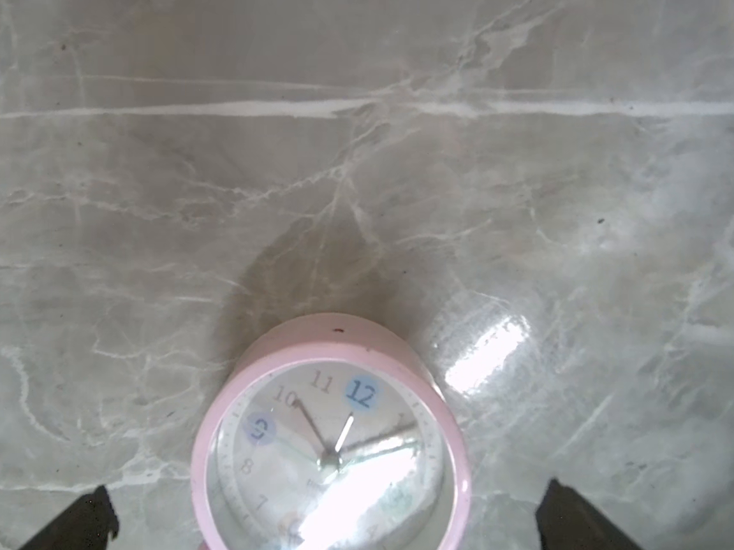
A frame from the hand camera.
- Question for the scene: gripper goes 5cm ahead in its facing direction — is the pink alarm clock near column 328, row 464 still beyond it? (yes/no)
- no
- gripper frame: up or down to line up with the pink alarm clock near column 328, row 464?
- down
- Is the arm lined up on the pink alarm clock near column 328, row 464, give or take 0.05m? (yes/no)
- yes
